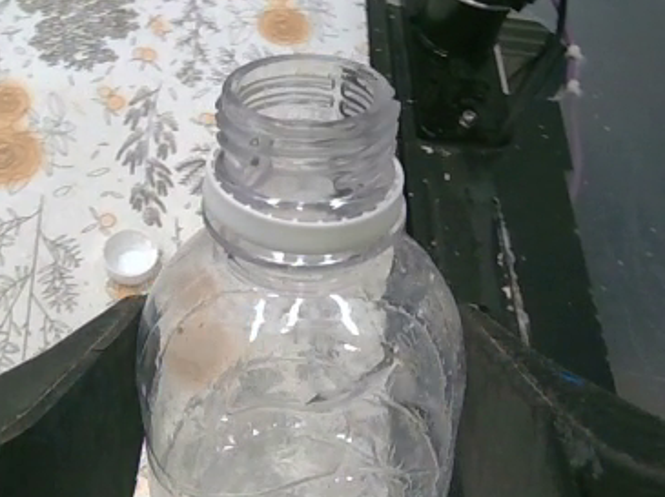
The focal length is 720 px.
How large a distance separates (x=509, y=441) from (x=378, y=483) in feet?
0.09

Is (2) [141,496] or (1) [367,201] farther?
(2) [141,496]

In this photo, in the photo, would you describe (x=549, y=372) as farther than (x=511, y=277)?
No

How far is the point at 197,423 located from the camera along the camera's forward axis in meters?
0.12

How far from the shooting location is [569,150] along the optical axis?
52.9 cm

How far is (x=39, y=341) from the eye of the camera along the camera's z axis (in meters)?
0.38

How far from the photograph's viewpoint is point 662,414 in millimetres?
440

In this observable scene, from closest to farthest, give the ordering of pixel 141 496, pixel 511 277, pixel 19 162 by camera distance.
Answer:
pixel 141 496
pixel 19 162
pixel 511 277

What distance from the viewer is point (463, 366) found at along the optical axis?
0.427 feet

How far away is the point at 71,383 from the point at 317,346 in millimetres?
36

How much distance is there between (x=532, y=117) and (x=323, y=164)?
47.3cm

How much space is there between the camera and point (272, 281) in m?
0.11

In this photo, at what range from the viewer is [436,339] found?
12.2 centimetres

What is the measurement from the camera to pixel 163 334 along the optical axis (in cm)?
11.9

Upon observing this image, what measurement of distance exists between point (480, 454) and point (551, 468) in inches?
1.43

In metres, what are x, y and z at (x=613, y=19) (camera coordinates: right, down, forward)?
(0.241, -0.198, 0.615)

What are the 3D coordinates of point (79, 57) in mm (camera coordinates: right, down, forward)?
(-171, -129, 472)

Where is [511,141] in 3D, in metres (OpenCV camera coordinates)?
(0.128, -0.078, 0.518)

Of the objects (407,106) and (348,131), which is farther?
(407,106)

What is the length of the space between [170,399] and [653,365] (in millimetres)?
410

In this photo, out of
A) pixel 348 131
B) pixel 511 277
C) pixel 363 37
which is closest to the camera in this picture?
pixel 348 131

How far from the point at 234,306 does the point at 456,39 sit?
45.0cm

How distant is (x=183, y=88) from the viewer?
18.82 inches
